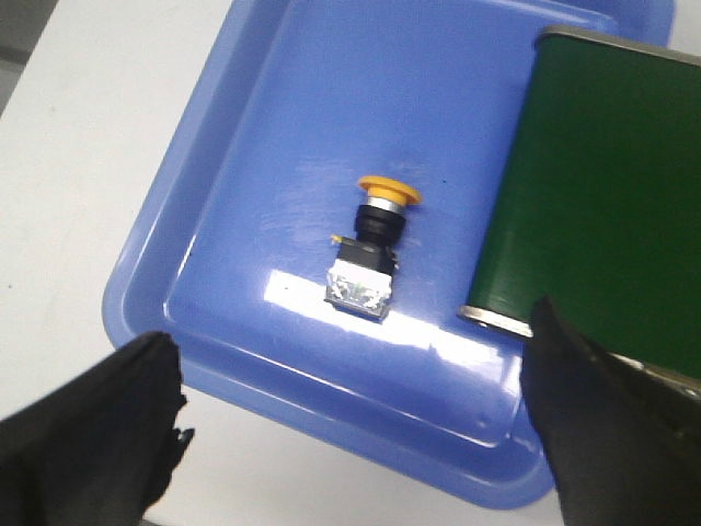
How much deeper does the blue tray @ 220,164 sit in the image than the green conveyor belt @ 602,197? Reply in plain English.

From the camera, the blue tray @ 220,164 is more distant than the green conveyor belt @ 602,197 by 3 inches.

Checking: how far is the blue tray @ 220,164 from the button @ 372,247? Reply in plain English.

The blue tray @ 220,164 and the button @ 372,247 are 5 inches apart.

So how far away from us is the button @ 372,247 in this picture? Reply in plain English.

The camera sees the button @ 372,247 at a depth of 12 inches.

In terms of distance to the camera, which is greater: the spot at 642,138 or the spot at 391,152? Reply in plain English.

Comparing the spot at 391,152 and the spot at 642,138, the more distant object is the spot at 391,152.

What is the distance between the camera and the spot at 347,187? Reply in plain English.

Along the camera's viewing axis, the spot at 347,187 is 13 inches out.

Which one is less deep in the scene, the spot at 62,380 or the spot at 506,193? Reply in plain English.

Between the spot at 62,380 and the spot at 506,193, the one that comes first in depth is the spot at 506,193.

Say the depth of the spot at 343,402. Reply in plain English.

Relative to the camera, the spot at 343,402 sits at a depth of 12 inches.

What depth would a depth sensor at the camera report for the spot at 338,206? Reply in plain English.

The spot at 338,206 has a depth from the camera of 13 inches.

